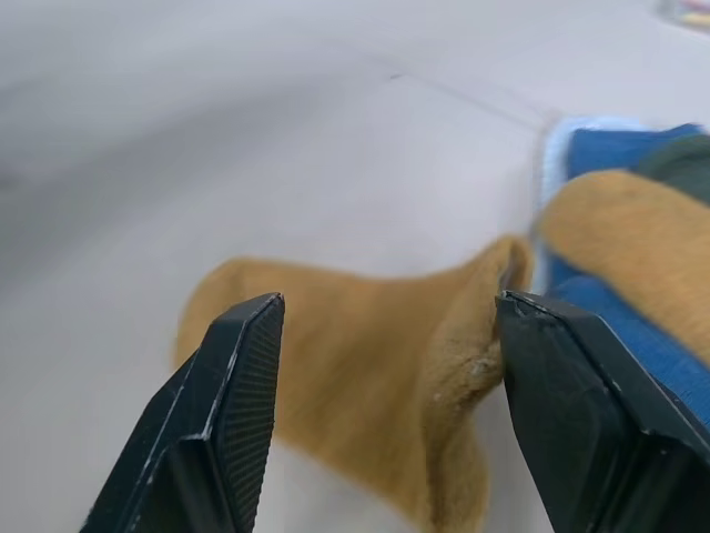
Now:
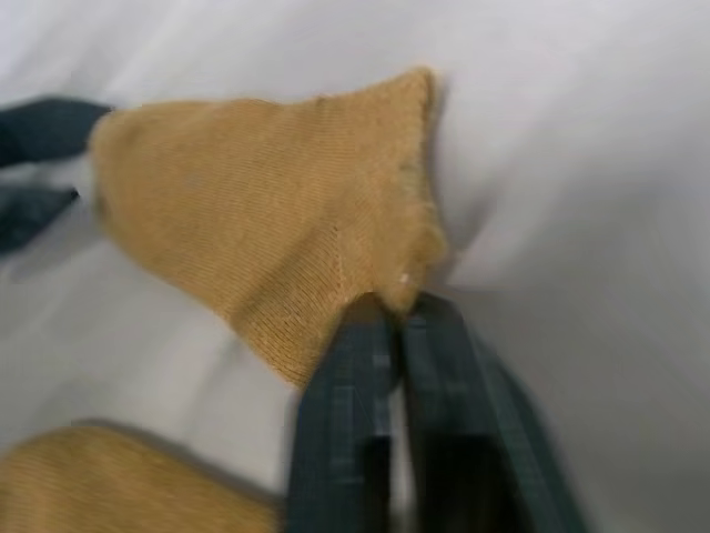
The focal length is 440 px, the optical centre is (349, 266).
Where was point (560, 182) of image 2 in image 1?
[364, 199]
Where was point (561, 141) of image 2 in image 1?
[370, 183]
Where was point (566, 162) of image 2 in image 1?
[369, 192]
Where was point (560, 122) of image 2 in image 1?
[372, 175]
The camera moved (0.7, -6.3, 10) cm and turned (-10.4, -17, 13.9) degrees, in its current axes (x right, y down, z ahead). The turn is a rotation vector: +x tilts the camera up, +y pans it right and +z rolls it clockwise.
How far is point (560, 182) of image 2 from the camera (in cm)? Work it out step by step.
In image 1: (364, 199)
Lens distortion: small
With the camera's turn undone = (364, 199) rotated by (10.4, 17, -13.9) degrees = (474, 90)
Shift in y = 90 − 182 = -92 px
Pixels from centre = 90 − 266 = -176 px
Depth = (focal length × move down − pixels from centre × move ahead) / shift = (440 × (-6.3) − (-176) × 10) / (-92) = (-2772 − (-1760)) / (-92) = -1012 / (-92) = 11.0 cm
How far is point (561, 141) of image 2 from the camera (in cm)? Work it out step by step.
In image 1: (370, 183)
Lens distortion: small
With the camera's turn undone = (370, 183) rotated by (10.4, 17, -13.9) degrees = (477, 69)
Shift in x = 477 − 561 = -84 px
Pixels from centre = 477 − 349 = 128 px
Depth = (focal length × move right − pixels from centre × move ahead) / shift = (440 × 0.7 − 128 × 10) / (-84) = (308 − 1280) / (-84) = -972 / (-84) = 11.6 cm
